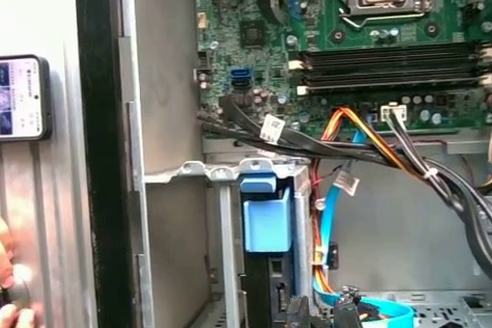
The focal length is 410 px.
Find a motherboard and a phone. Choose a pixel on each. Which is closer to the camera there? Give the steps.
Motherboard: pixel (355, 3), depth: about 33.0 cm
Phone: pixel (8, 90), depth: about 37.7 cm
Depths: 33.0 < 37.7
Closer: motherboard
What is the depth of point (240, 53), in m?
0.346
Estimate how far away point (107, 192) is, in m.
0.198
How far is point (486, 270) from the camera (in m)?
0.233
